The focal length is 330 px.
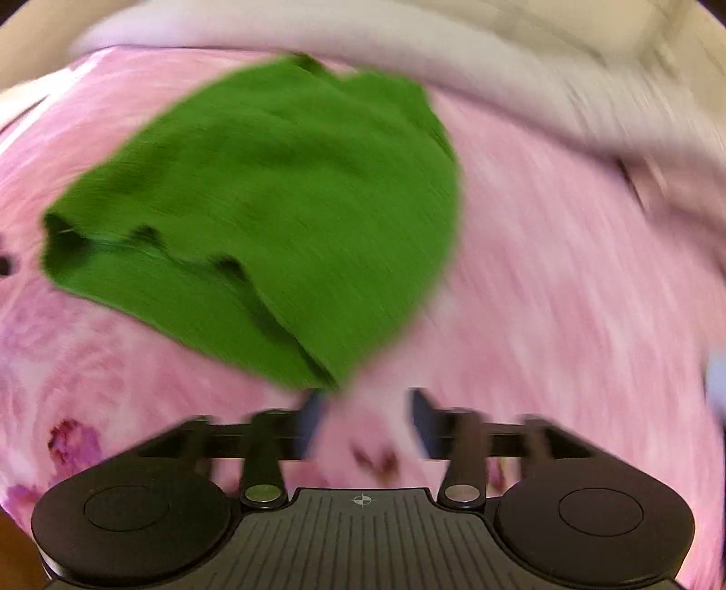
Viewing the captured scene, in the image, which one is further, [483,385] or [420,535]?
[483,385]

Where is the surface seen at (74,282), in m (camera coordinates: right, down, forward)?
(-0.217, -0.023, 0.188)

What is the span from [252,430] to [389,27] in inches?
30.68

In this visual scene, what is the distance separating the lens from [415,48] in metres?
0.530

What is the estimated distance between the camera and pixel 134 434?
0.154 metres

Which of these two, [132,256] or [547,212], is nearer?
[132,256]

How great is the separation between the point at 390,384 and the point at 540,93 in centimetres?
69.5

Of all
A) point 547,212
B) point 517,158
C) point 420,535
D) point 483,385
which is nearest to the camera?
point 420,535

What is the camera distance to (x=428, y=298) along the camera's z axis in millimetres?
255

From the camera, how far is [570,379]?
238 millimetres

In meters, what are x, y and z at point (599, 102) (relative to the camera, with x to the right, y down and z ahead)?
(0.539, -0.468, 0.493)

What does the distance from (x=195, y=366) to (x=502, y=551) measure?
191 mm

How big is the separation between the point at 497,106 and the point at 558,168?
0.673ft

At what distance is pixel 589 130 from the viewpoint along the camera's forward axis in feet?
1.713

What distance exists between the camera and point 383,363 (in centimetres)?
21.4

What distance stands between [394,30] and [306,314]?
0.684 metres

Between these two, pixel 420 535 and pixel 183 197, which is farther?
pixel 183 197

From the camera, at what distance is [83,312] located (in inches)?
7.25

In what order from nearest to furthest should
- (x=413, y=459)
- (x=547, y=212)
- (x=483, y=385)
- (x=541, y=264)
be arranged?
(x=413, y=459)
(x=483, y=385)
(x=541, y=264)
(x=547, y=212)

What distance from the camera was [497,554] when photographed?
3.9 cm

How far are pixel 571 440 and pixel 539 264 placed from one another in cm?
29.6

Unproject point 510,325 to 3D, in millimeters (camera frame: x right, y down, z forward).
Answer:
(126, 11, 257)

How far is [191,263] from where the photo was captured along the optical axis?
8.34 inches
